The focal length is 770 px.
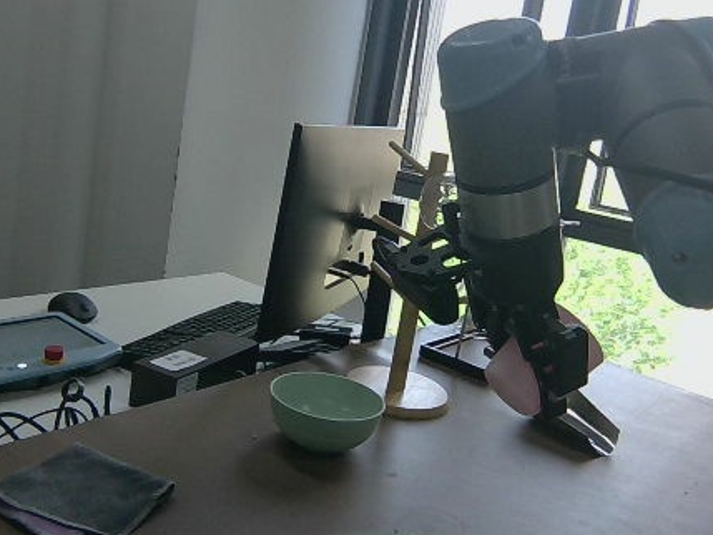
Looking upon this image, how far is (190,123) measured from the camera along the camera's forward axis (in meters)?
2.448

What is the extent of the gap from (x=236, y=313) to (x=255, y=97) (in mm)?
1313

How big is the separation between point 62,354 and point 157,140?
143.0 cm

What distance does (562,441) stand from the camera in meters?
1.017

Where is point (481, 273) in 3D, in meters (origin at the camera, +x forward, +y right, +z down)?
(0.638, 0.102, 0.005)

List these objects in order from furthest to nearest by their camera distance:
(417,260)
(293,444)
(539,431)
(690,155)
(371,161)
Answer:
1. (371,161)
2. (539,431)
3. (293,444)
4. (417,260)
5. (690,155)

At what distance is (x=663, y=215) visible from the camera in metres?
0.518

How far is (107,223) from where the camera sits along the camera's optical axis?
102.52 inches

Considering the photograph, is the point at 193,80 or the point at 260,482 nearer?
the point at 260,482

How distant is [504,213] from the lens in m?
0.599

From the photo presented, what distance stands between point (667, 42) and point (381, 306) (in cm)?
82.1

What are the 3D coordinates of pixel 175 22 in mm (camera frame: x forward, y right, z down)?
(2371, -563, -762)

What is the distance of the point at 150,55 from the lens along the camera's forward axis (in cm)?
243.0

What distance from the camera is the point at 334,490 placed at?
0.791 m

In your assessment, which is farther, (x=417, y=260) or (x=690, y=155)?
(x=417, y=260)

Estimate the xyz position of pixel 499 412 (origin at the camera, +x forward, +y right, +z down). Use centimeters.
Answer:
(107.7, 19.6, 20.0)

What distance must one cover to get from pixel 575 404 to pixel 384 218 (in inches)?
16.17

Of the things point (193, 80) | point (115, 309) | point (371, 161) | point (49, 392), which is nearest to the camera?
point (49, 392)

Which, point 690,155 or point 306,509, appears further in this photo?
point 306,509

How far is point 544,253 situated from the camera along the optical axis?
616 millimetres

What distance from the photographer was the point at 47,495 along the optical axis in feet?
2.207

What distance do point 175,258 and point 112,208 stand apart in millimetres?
283

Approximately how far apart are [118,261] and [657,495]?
2.074 meters
